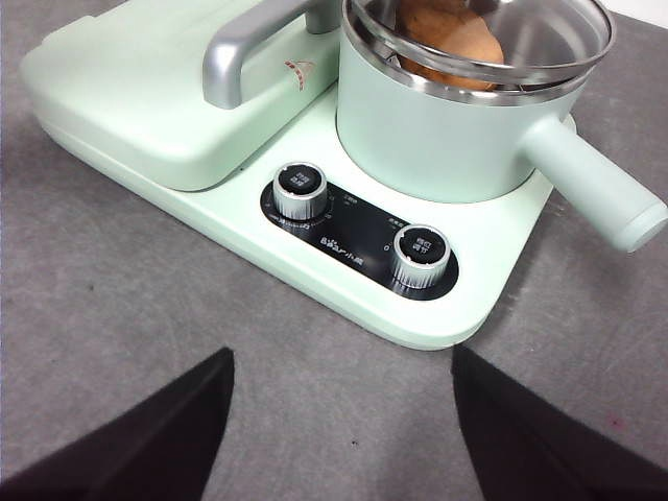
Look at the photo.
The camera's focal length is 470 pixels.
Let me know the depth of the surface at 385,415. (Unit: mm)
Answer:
Approx. 283 mm
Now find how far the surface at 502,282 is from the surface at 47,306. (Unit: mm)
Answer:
Approx. 288 mm
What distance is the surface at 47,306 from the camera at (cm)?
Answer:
Approx. 30.7 cm
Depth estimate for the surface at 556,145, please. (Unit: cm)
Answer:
Approx. 26.2 cm
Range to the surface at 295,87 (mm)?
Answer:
Approx. 329 mm
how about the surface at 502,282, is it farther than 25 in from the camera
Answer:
No
